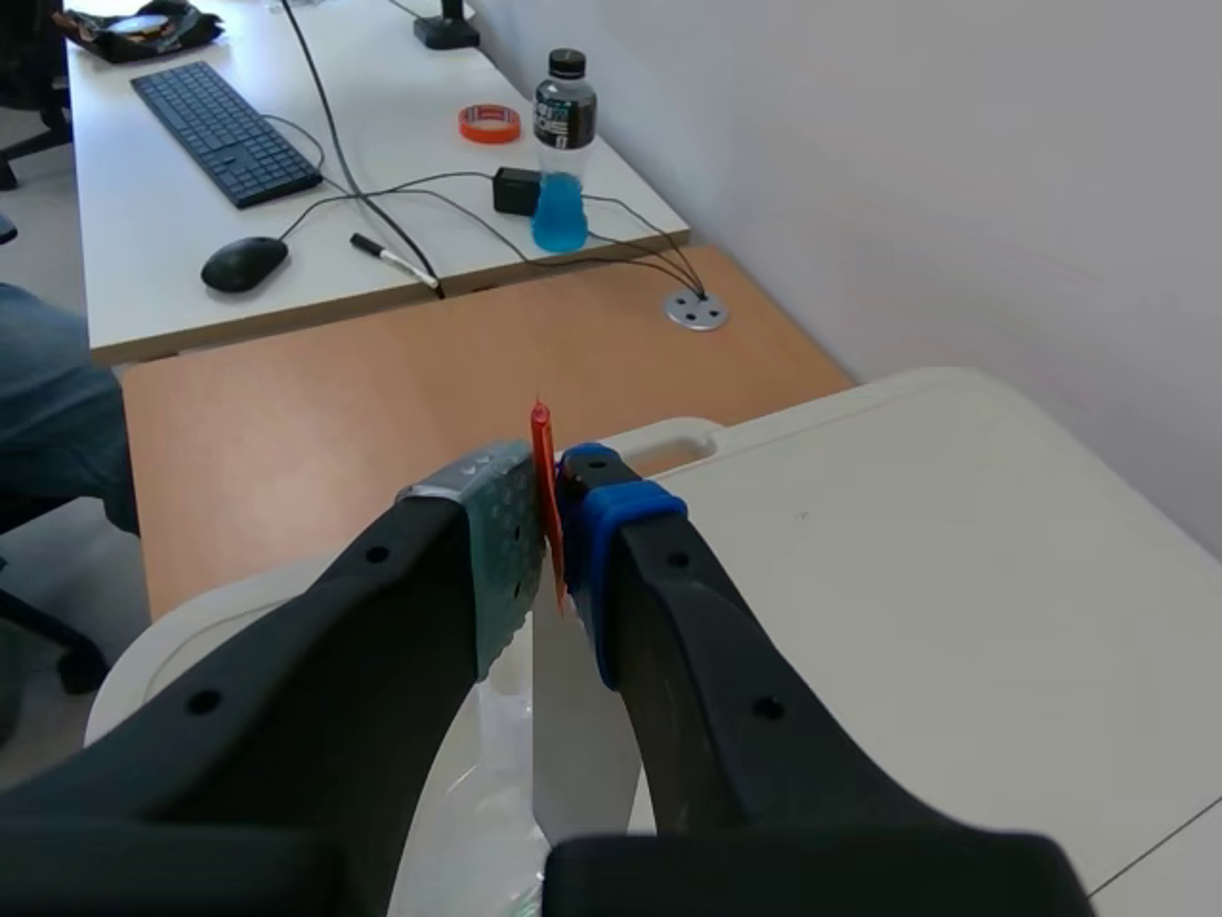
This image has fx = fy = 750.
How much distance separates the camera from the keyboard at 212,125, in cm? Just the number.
102.3

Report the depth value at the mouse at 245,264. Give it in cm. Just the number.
80.8

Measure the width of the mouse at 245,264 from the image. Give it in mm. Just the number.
54

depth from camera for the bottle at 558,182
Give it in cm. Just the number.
88.3

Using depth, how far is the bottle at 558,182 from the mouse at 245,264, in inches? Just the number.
14.3

